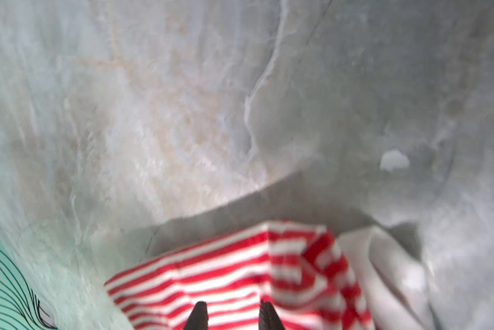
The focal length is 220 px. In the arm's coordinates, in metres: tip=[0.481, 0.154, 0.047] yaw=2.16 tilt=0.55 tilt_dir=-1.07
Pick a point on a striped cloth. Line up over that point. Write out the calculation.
Striped cloth: pixel (280, 263)
Where the gripper would land: (256, 268)
Offset right in the image ≈ 0.015 m
Offset up in the image ≈ 0.021 m
Image right, in the arm's axes = (cos(yaw), sin(yaw)) = (cos(2.16), sin(2.16)) = (-0.556, 0.831)
Image up, in the arm's axes = (-sin(yaw), cos(yaw)) = (-0.831, -0.556)
Move = offset right * image right + offset up * image up = 0.015 * (-0.556, 0.831) + 0.021 * (-0.831, -0.556) = (-0.026, 0.001) m
Goal = tip + move = (0.481, 0.154) + (-0.026, 0.001) = (0.455, 0.155) m
Distance to move = sqrt((-0.026)^2 + 0.001^2) = 0.026 m
Already lined up (within 0.02 m)? 0.026 >= 0.02, so no
